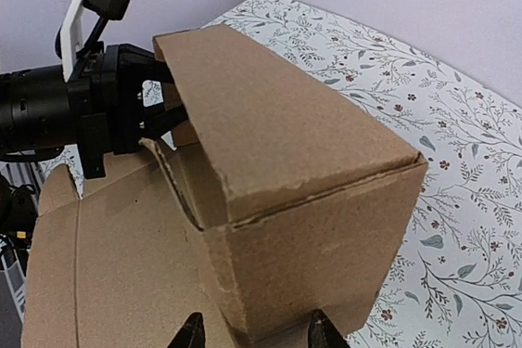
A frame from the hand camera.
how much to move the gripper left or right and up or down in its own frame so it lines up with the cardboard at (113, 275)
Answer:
Left: 0.085 m; down: 0.048 m.
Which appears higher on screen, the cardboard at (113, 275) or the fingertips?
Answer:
The cardboard at (113, 275).
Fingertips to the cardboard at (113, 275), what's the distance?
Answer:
Roughly 0.118 m.
